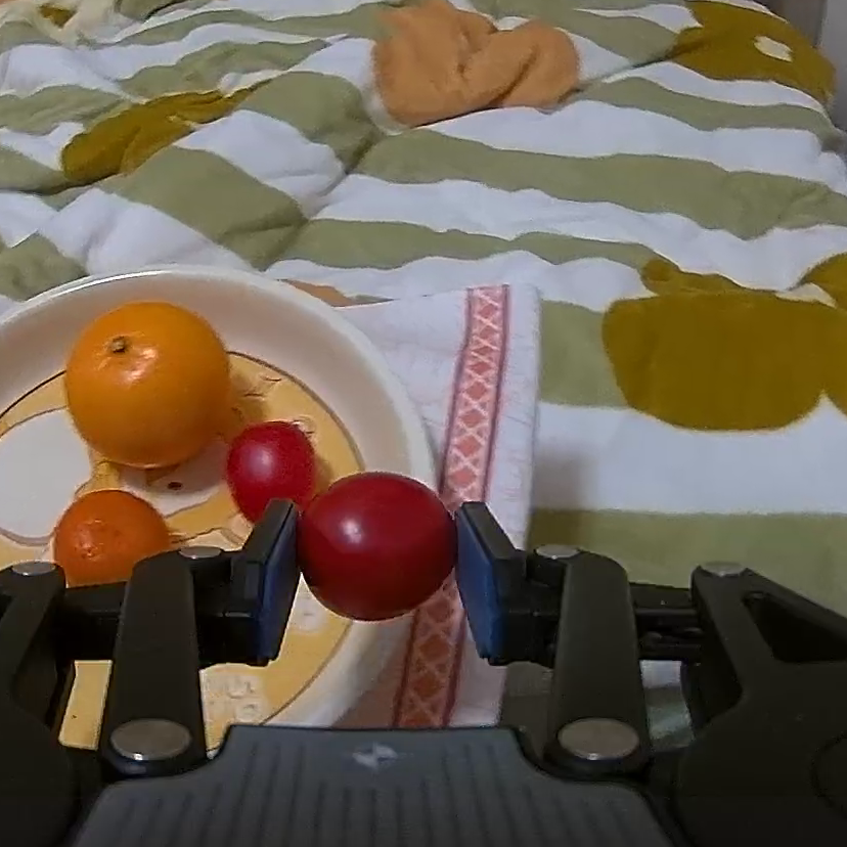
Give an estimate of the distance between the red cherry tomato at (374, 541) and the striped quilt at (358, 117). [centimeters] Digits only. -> 62.2
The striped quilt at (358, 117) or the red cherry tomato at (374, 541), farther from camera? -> striped quilt
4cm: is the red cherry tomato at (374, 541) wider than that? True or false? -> False.
